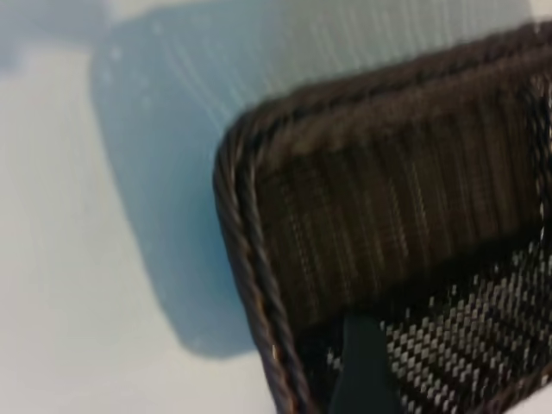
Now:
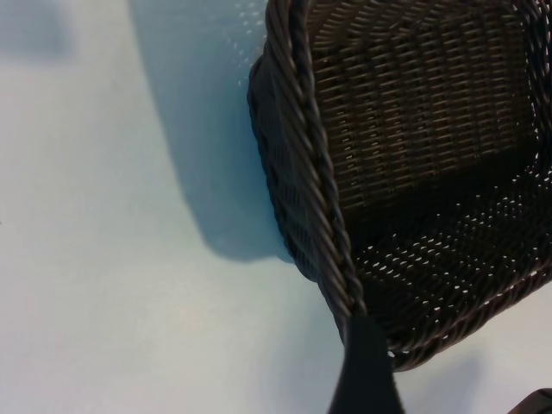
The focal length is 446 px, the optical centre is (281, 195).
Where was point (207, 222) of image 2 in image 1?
[183, 326]
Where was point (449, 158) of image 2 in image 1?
[442, 247]
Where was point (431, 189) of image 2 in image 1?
[422, 279]
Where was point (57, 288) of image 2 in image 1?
[31, 400]
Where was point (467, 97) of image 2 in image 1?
[462, 185]
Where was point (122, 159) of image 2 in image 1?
[95, 275]
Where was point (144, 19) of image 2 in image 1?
[116, 142]
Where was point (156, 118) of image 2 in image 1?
[129, 232]
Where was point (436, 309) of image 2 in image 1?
out of view
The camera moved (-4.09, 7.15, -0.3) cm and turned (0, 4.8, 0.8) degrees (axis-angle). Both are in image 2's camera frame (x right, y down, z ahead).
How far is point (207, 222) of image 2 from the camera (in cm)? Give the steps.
In image 1: (183, 326)
Lens distortion: small
Corrected for the turn = (183, 326) rotated by (0, -4.8, -0.8) degrees = (145, 331)
Parallax in y = 331 - 222 = 109 px
Pixels from centre = 331 - 195 = 136 px
Depth = (focal length * move down - pixels from centre * move ahead) / parallax = (446 * 7.15 - 136 * (-0.3)) / 109 = (3188.9 - (-40.8)) / 109 = 3229.7 / 109 = 29.6 cm
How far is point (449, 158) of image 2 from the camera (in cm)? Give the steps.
In image 1: (442, 247)
Lens distortion: small
Corrected for the turn = (442, 247) rotated by (0, -4.8, -0.8) degrees = (402, 244)
Parallax in y = 244 - 158 = 86 px
Pixels from centre = 244 - 195 = 49 px
Depth = (focal length * move down - pixels from centre * move ahead) / parallax = (446 * 7.15 - 49 * (-0.3)) / 86 = (3188.9 - (-14.7)) / 86 = 3203.6 / 86 = 37.3 cm
